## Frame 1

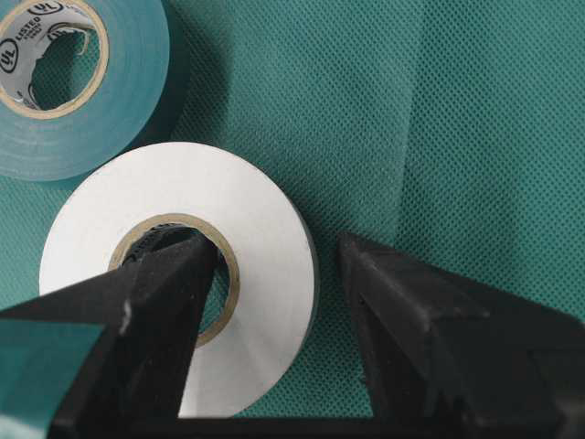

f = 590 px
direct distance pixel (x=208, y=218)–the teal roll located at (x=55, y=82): 7.4 cm
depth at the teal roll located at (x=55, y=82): 18.7 cm
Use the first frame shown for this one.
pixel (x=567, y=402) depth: 7.9 cm
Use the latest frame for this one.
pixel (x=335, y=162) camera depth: 17.4 cm
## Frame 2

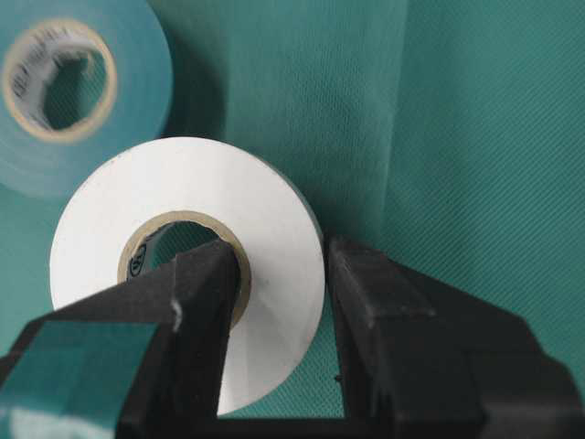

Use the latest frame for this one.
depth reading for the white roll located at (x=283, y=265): 14.7 cm
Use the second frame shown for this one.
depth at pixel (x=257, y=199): 14.6 cm
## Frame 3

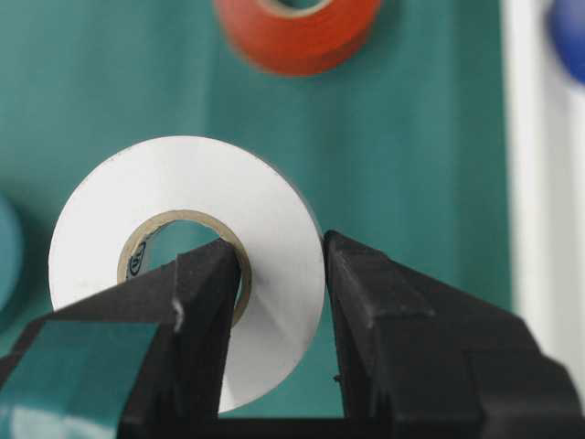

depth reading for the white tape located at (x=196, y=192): 14.4 cm
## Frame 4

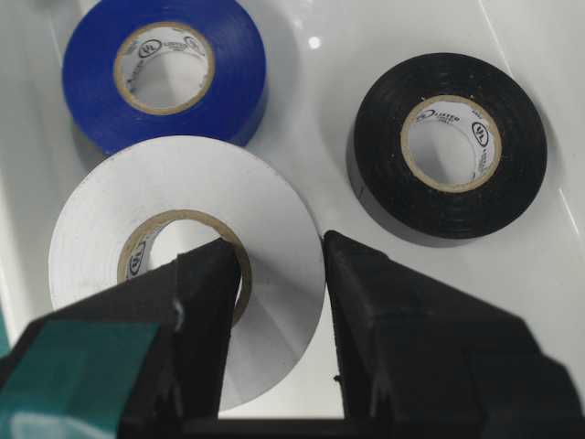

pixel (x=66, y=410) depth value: 7.8 cm
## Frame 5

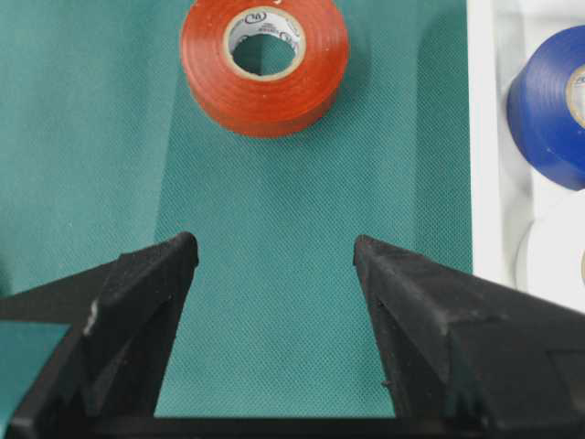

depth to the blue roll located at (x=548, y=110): 25.6 cm
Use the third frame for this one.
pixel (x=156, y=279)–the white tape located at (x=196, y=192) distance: 3.9 cm
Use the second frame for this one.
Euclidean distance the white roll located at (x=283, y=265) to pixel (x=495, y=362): 7.4 cm
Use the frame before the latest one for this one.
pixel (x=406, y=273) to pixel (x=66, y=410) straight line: 6.5 cm
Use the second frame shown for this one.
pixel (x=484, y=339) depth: 8.3 cm
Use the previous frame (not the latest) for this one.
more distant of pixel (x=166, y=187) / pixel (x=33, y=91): pixel (x=33, y=91)
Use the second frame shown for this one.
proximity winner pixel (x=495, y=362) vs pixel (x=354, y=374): pixel (x=495, y=362)
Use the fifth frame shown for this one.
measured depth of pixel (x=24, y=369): 7.8 cm
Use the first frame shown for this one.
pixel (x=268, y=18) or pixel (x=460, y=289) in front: pixel (x=460, y=289)
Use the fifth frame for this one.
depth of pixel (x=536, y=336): 8.4 cm
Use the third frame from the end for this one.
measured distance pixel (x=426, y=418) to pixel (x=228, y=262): 6.7 cm
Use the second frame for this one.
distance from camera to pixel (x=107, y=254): 15.1 cm
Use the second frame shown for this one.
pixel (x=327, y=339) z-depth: 19.0 cm
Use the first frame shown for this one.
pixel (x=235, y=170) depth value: 15.7 cm
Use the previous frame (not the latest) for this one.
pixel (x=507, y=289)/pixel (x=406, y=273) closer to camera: pixel (x=406, y=273)
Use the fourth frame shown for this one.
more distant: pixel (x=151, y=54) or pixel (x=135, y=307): pixel (x=151, y=54)
